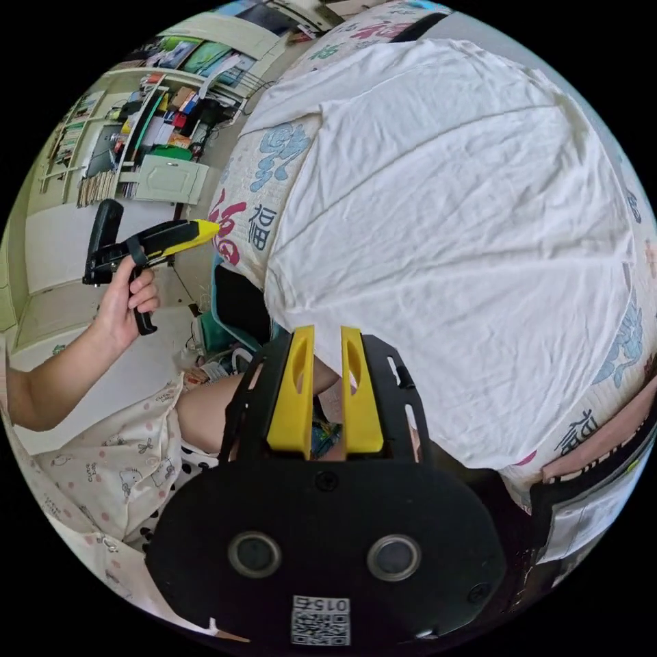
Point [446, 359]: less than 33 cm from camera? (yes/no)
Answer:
Yes.
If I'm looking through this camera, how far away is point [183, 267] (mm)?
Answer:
Around 2006 mm.
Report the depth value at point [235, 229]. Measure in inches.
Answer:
Around 15.5 in.
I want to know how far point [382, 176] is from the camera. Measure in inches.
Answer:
Around 7.8 in.
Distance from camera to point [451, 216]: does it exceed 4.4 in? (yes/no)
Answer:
Yes.
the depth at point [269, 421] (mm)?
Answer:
Around 66 mm.
